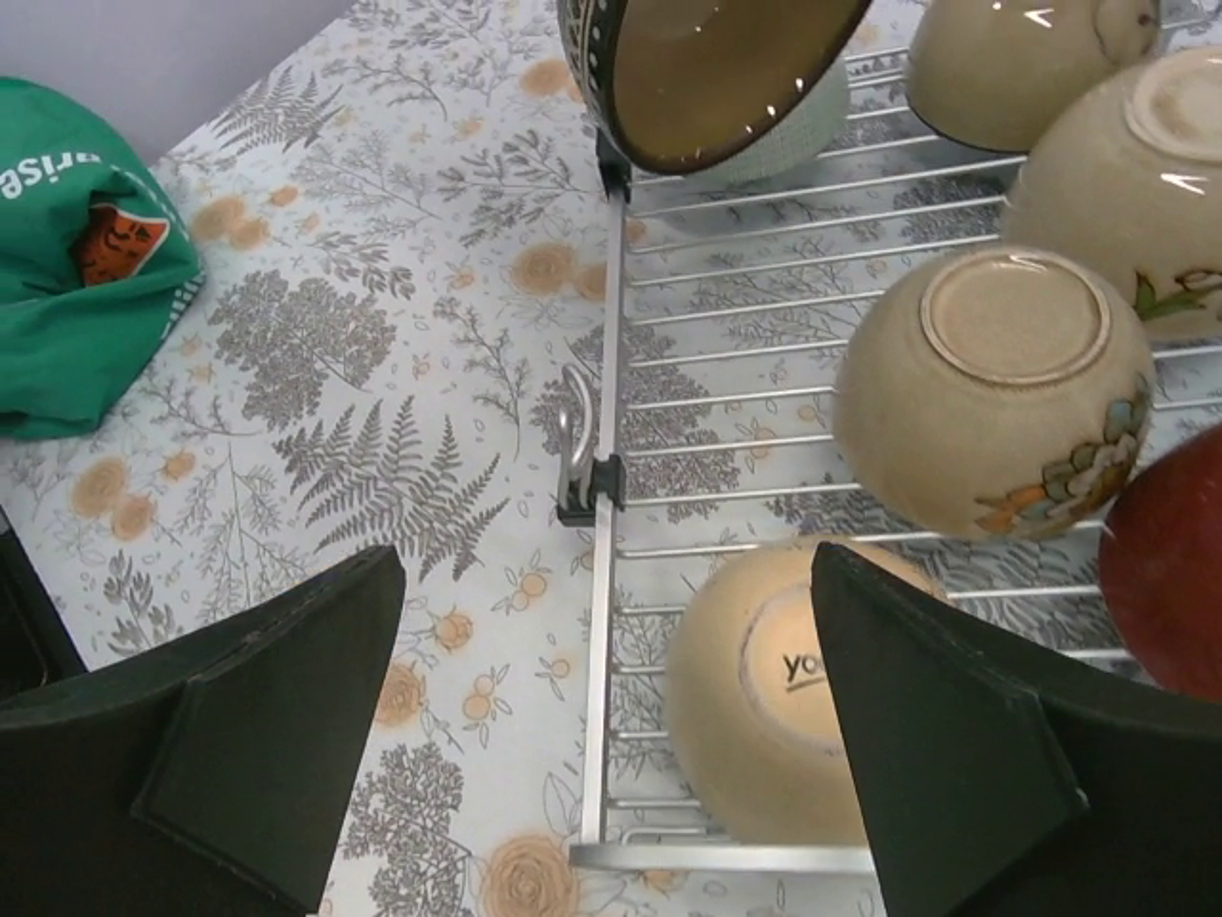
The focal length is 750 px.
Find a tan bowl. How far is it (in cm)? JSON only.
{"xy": [990, 415], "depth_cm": 23.7}
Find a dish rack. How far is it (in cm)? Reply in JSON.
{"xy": [697, 449], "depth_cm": 37.0}
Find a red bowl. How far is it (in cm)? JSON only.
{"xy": [1159, 545], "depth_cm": 23.0}
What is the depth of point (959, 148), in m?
0.419
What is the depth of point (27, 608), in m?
0.424
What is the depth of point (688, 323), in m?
0.408
